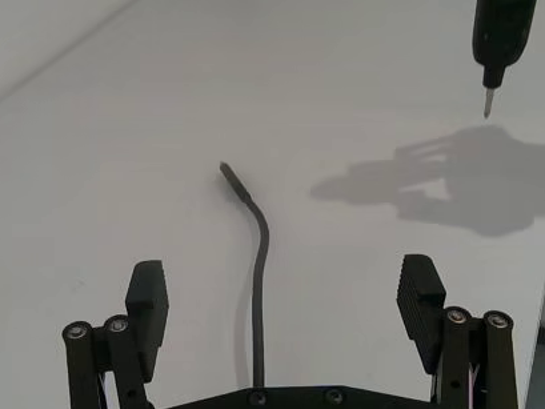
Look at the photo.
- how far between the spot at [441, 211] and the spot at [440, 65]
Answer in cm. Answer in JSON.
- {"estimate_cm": 16.9}
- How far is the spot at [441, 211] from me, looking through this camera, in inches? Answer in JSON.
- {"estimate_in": 11.9}
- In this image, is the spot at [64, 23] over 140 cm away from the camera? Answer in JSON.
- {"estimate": false}
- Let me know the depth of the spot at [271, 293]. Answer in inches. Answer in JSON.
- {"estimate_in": 10.9}
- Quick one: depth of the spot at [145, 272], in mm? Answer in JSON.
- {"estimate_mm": 165}
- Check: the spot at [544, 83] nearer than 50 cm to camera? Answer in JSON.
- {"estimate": true}
